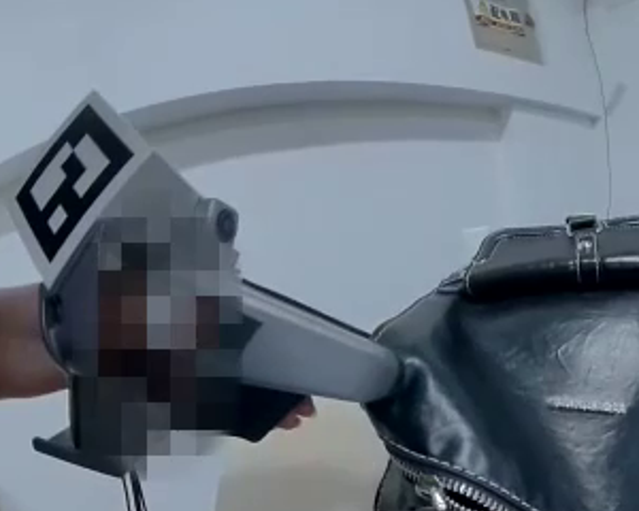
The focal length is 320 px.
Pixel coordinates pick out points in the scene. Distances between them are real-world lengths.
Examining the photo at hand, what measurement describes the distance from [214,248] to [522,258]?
0.20 metres

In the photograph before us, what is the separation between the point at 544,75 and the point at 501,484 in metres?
1.69

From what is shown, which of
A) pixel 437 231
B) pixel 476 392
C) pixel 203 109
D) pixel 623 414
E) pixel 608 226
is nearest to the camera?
pixel 623 414

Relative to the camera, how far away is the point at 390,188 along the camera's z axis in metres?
1.17

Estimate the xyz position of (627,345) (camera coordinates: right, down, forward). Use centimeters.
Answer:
(15.1, 3.6, 10.8)

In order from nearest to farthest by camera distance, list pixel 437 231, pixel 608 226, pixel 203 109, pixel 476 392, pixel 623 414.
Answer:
1. pixel 623 414
2. pixel 476 392
3. pixel 608 226
4. pixel 203 109
5. pixel 437 231

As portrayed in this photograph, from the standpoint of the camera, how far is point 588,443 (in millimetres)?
79

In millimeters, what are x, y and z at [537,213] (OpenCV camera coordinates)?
(939, -245, 1258)

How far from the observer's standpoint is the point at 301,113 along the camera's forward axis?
44.71 inches

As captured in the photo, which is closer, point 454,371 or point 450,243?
point 454,371

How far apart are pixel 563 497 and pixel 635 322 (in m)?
0.11

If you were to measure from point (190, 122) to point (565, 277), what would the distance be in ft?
3.73

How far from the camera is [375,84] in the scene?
3.495 ft

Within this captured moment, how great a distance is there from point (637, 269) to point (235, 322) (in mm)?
221

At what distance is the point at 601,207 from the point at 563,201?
0.976ft

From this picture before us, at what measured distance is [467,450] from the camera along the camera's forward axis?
101mm

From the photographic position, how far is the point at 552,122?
1.27 meters

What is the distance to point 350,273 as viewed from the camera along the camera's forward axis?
112.8 centimetres

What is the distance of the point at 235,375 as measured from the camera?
11.8 cm

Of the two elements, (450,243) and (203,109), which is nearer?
(203,109)

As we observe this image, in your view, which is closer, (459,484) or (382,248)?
(459,484)

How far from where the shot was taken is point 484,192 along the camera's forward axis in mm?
1235

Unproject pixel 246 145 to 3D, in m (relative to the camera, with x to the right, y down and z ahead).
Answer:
(-0.236, -0.344, 1.096)
